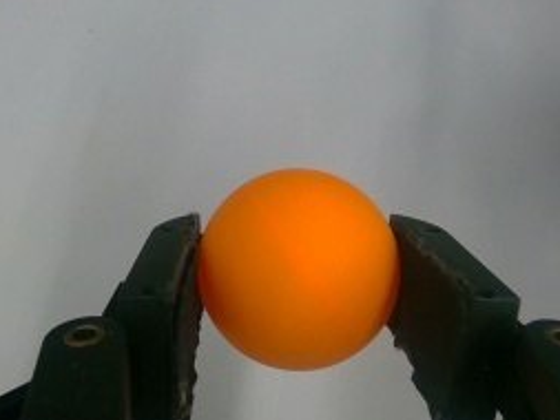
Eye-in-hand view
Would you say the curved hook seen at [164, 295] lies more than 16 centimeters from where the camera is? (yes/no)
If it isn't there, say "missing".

missing

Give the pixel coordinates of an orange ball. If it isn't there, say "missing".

[297, 270]

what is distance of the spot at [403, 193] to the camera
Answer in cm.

~23.0 centimeters

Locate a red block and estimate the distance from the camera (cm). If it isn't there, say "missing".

missing

